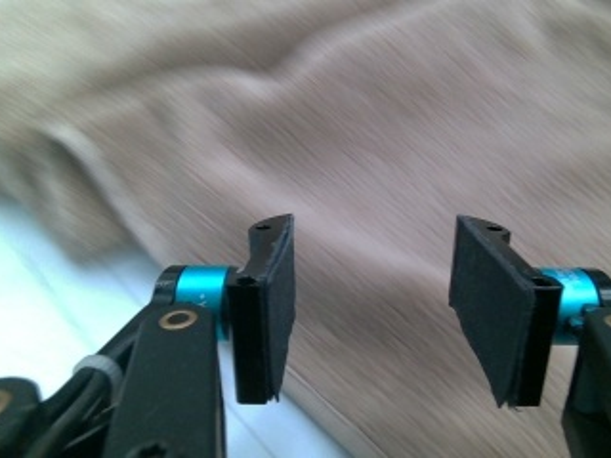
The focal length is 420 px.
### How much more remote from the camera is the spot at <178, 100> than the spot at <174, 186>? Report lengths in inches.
1.4 in.

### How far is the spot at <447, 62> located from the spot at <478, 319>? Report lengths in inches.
8.0 in.

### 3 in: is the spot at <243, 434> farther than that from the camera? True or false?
True.

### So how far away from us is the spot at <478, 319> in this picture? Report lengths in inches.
3.5 in.

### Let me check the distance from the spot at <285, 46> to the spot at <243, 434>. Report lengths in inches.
8.3 in.

